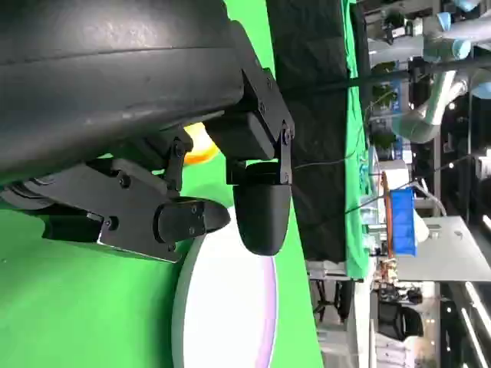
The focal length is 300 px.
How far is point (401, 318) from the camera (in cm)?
326.7
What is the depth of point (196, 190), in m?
0.28
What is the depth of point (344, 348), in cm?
120.5
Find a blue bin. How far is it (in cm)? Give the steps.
Pixel: (403, 199)
Opposite edges: (402, 190), (404, 254)
Size in the image = √((404 - 402)² + (254 - 190)²) = 64 px
True size ≈ 23.1 cm
Depth = focal length · true size / size in the image = 300 · 23.1 / 64 = 108.3 cm
